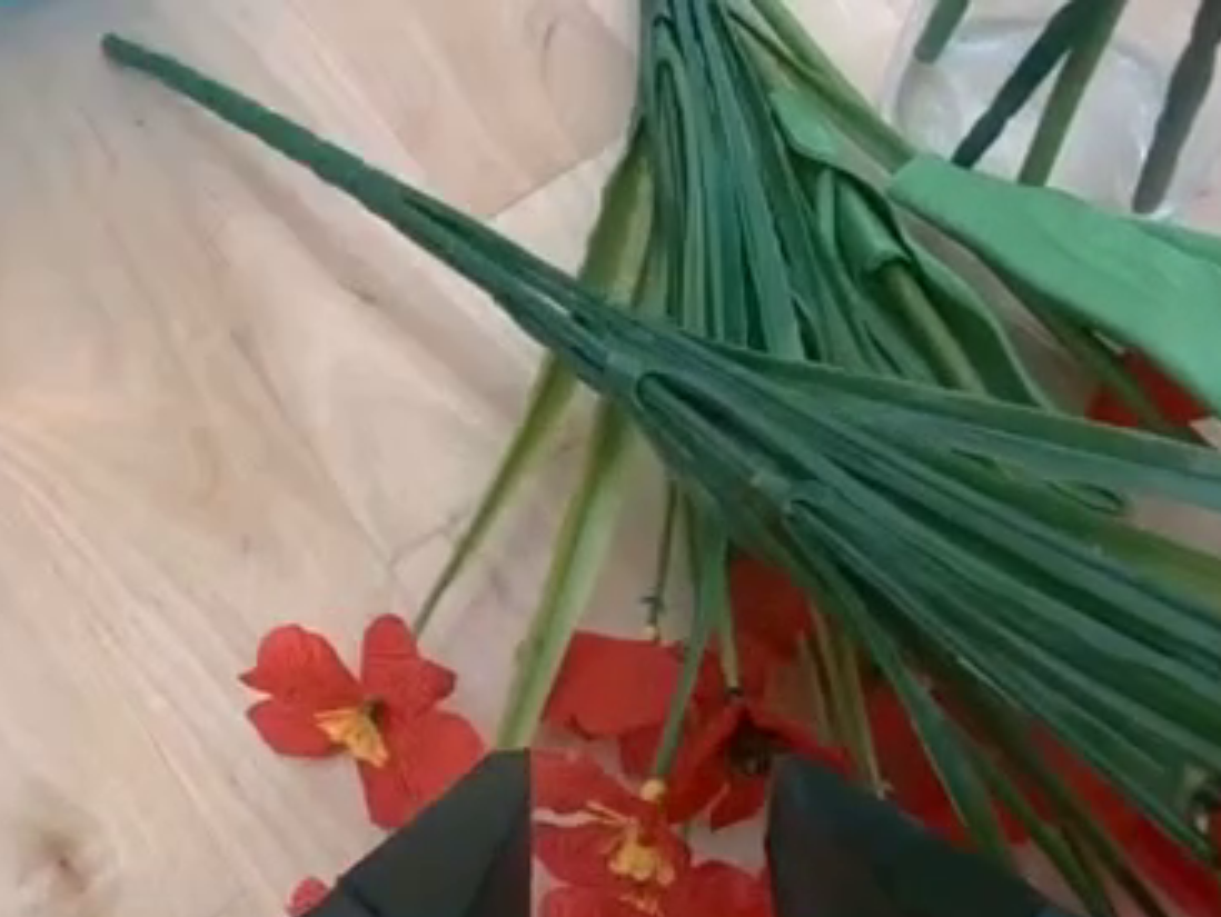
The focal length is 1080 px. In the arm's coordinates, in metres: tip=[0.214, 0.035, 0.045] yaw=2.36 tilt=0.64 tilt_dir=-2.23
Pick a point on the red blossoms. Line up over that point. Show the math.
Red blossoms: pixel (632, 848)
Where the gripper would land: (654, 829)
Offset right in the image ≈ -0.004 m
Offset up in the image ≈ -0.003 m
Image right, in the arm's axes = (cos(yaw), sin(yaw)) = (cos(2.36), sin(2.36)) = (-0.710, 0.704)
Image up, in the arm's axes = (-sin(yaw), cos(yaw)) = (-0.704, -0.710)
Move = offset right × image right + offset up × image up = -0.004 × (-0.710, 0.704) + (-0.003) × (-0.704, -0.710) = (0.005, -0.001) m
Goal = tip + move = (0.214, 0.035) + (0.005, -0.001) = (0.219, 0.034) m
Length of the move = √(0.005² + (-0.001)²) = 0.005 m
Lined up before moving (within 0.02 m)? 0.005 < 0.02, so yes
